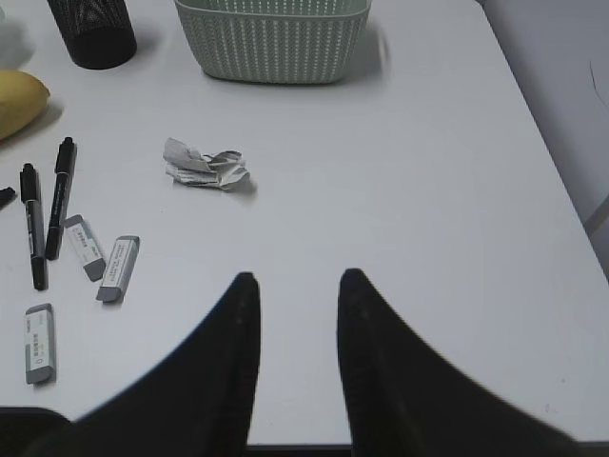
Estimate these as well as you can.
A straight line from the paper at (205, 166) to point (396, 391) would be 35.4 centimetres long.
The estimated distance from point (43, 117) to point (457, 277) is 41.9 centimetres.
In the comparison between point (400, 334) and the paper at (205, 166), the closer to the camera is point (400, 334).
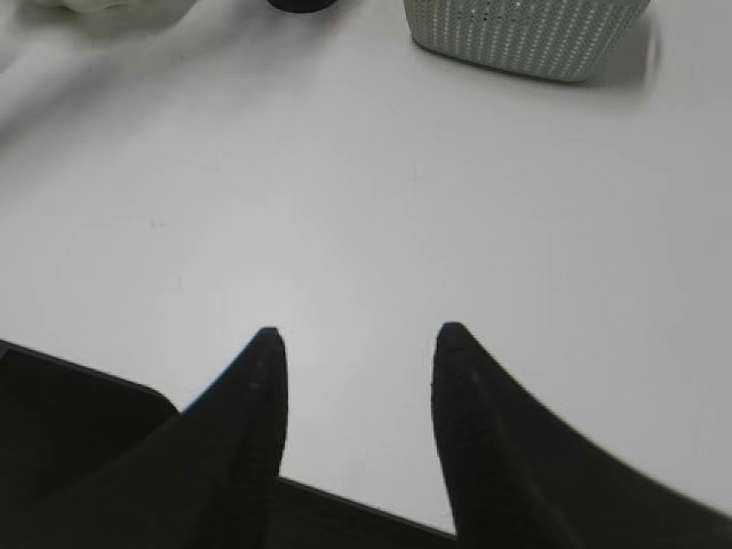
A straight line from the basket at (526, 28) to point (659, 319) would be 23.1 centimetres long.
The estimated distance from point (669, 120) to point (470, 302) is 23.2 centimetres.
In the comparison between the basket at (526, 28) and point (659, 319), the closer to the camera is point (659, 319).
